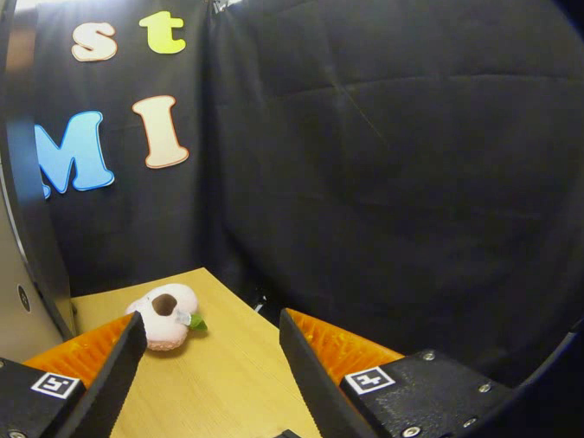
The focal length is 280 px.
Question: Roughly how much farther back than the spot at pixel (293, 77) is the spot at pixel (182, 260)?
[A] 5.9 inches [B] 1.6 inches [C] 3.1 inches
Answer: A

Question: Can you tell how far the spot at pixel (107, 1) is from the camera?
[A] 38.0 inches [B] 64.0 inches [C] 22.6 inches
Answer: C

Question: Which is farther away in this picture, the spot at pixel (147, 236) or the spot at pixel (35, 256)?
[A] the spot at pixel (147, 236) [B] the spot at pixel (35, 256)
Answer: A

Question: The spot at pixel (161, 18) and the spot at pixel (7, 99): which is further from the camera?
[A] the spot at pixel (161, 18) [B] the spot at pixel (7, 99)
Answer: A

